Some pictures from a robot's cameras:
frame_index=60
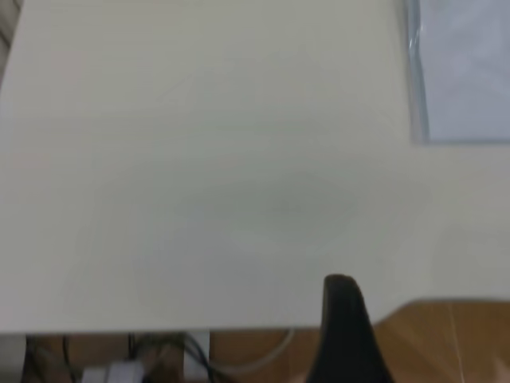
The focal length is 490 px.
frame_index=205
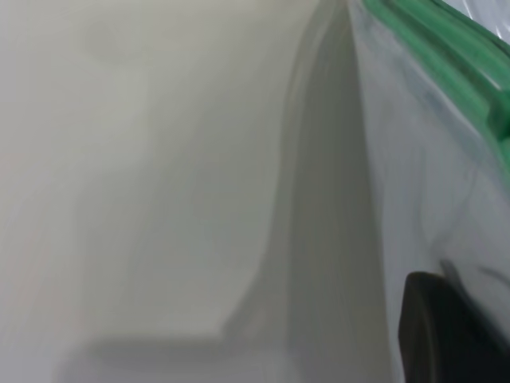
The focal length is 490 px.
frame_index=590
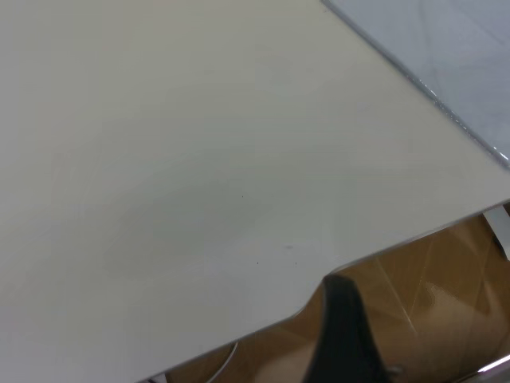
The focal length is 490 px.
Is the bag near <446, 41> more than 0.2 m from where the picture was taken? yes
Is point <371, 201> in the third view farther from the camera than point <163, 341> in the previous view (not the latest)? yes
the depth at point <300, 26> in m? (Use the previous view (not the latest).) 0.305 m
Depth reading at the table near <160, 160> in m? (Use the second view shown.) 0.259 m
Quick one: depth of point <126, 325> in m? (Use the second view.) 0.230 m
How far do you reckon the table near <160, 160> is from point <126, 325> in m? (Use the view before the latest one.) 0.086 m
